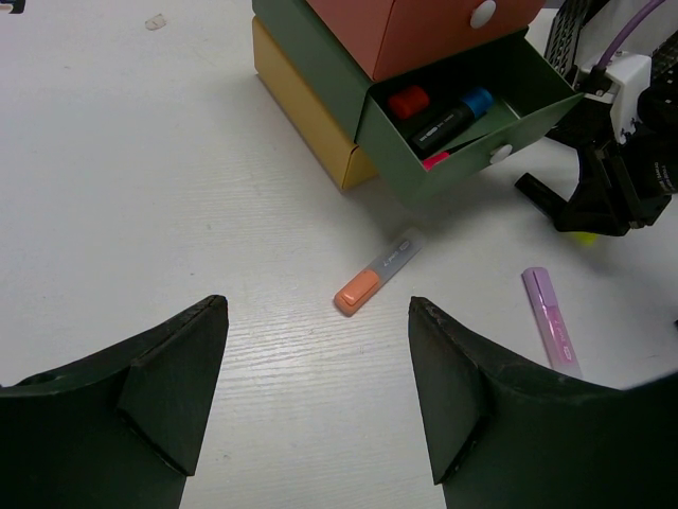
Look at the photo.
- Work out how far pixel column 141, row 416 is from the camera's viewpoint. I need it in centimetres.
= 8.4
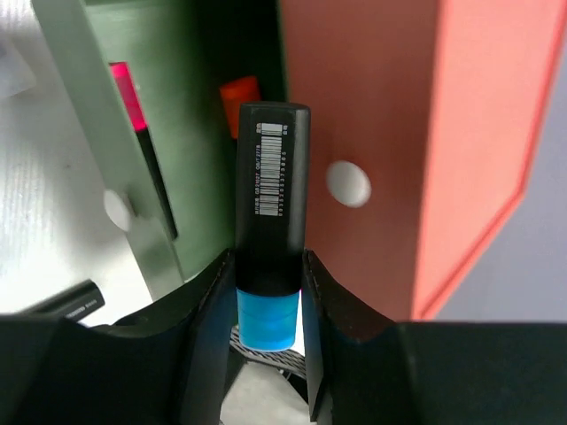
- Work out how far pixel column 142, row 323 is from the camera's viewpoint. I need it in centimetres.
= 7.1
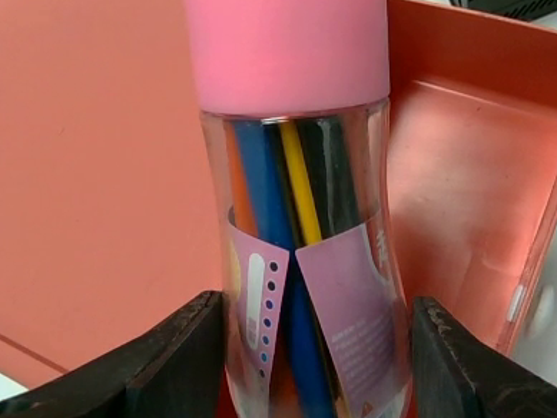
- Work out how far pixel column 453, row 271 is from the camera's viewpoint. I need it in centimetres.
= 23.3
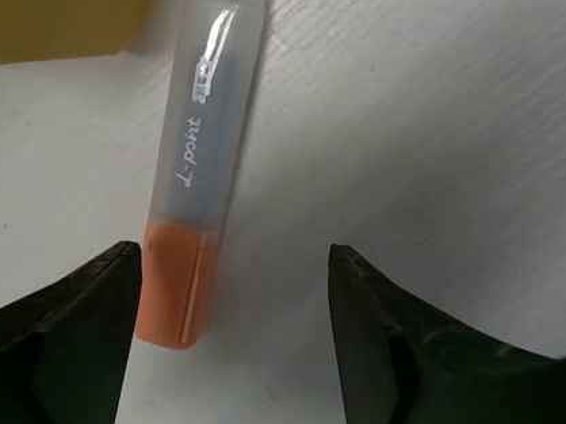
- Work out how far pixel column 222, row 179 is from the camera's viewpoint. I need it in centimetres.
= 16.1
